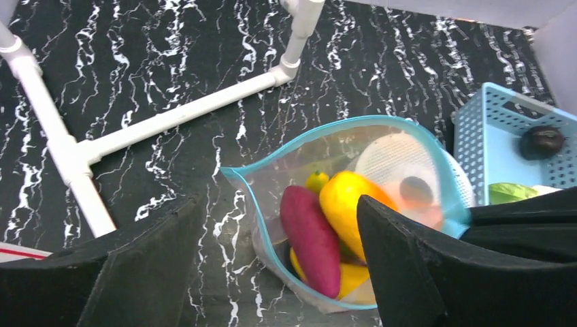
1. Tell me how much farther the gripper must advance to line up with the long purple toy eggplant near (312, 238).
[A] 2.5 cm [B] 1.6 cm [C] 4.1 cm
C
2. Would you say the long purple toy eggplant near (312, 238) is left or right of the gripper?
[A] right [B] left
A
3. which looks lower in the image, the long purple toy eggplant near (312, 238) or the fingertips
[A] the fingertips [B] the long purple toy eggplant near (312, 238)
B
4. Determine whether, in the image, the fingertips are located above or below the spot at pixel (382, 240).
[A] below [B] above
B
